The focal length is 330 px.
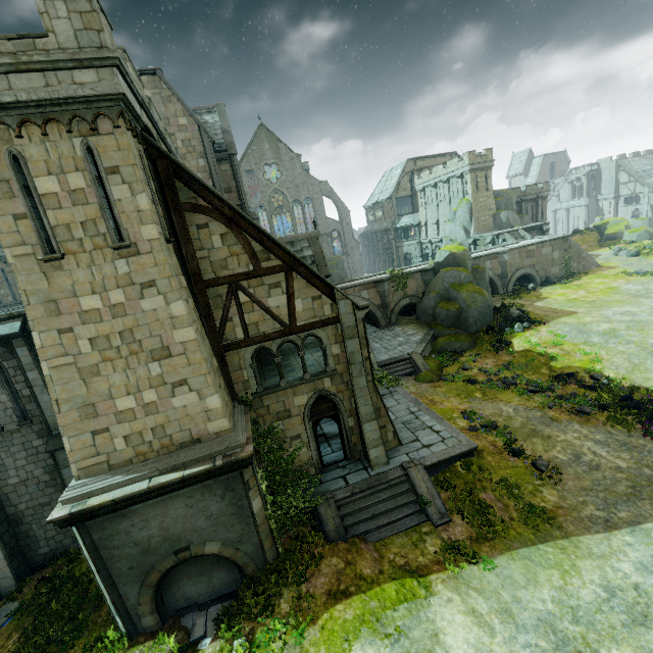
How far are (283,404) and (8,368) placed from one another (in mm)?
10243

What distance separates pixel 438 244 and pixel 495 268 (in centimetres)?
2037

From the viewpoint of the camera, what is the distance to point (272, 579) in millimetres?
10438

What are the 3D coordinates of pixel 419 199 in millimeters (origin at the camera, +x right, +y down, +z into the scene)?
(16263, -22128, 56875)

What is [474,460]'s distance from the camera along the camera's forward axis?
14047 mm

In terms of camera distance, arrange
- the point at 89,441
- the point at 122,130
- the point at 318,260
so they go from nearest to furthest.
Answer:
the point at 122,130
the point at 89,441
the point at 318,260

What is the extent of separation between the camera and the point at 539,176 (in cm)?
7838

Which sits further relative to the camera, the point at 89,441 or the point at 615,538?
the point at 615,538

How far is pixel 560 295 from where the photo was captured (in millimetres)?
31828

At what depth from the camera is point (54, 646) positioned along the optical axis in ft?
33.2

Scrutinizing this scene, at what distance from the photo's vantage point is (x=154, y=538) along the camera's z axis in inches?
377

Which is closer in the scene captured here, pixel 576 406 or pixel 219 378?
pixel 219 378

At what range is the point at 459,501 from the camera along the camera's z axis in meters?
12.7

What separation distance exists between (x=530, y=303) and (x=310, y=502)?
94.6 ft

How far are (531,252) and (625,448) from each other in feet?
92.3

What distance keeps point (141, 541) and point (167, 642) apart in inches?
122

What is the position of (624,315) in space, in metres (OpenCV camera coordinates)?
(21.98, -0.79, 24.05)

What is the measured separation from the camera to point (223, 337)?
12.0 meters

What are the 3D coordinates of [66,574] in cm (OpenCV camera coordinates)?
(-989, 946, 1244)

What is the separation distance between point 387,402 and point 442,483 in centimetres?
590

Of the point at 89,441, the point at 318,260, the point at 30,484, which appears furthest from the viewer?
the point at 318,260

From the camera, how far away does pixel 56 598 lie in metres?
11.2

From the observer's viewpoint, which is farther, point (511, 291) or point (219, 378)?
point (511, 291)
